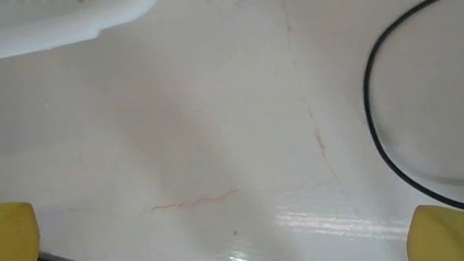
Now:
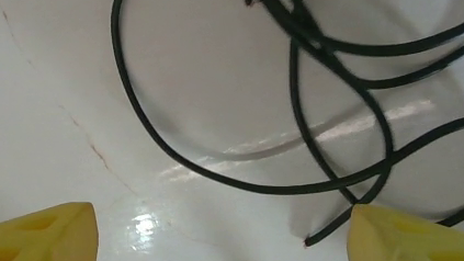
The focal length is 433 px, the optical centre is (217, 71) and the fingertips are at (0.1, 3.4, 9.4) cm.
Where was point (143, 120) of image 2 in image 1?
[369, 127]
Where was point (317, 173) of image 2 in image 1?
out of view
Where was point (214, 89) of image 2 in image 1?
[435, 120]
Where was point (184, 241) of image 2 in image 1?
[366, 234]
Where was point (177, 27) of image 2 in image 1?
[421, 67]
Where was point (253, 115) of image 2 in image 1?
[463, 148]
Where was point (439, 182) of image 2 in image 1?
out of view
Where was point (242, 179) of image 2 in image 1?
[436, 191]
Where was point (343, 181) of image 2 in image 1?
out of view
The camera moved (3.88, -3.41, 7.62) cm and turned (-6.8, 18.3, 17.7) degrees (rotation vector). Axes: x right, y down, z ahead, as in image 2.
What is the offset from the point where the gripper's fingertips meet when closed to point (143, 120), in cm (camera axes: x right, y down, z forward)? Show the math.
Match in image 1: (369, 127)
Lens distortion: small
Corrected for the turn = (369, 127) rotated by (6.8, -18.3, -17.7) degrees = (228, 49)
Parallax in x = 228 - 143 = 85 px
Pixels from centre = 228 - 217 = 11 px
Depth = (focal length * move right - pixels from centre * move ahead) / parallax = (433 * 3.88 - 11 * 7.62) / 85 = (1680.04 - 83.82) / 85 = 1596.22 / 85 = 18.8 cm
Right of the camera = (x - centre x) * depth / focal length = (143 - 217) * 18.8 / 433 = -3.2 cm
Down from the camera = (y - centre y) * depth / focal length = (120 - 71) * 18.8 / 433 = 2.1 cm
Offset = (right, down, depth) - fingertips = (-3.2, 2.1, 18.8) - (0.1, 3.4, 9.4) = (-3.3, -1.3, 9.4) cm
If I closed now, would that point be between the fingertips? no
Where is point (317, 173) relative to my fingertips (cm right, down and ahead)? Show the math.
Match in image 1: out of view, so can't triangulate
Depth ≈ 17.2 cm
Right of the camera = (x - centre x) * depth / focal length = (317 - 217) * 17.2 / 433 = 4.0 cm
Down from the camera = (y - centre y) * depth / focal length = (173 - 71) * 17.2 / 433 = 4.1 cm
Offset = (right, down, depth) - fingertips = (4.0, 4.1, 17.2) - (0.1, 3.4, 9.4) = (3.9, 0.7, 7.8) cm
If I closed now, would that point be between the fingertips? no
